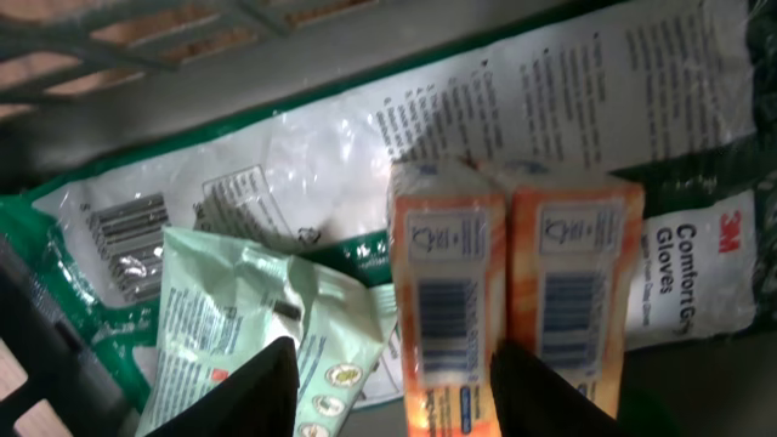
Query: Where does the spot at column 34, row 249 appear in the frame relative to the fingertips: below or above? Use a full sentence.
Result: In the frame, the spot at column 34, row 249 is above the fingertips.
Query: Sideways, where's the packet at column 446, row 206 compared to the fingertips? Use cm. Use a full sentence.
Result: The left/right gap between the gripper fingers and the packet at column 446, row 206 measures 1.2 cm right.
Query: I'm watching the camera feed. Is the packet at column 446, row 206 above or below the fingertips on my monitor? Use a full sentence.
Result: In the image, the packet at column 446, row 206 is above the fingertips.
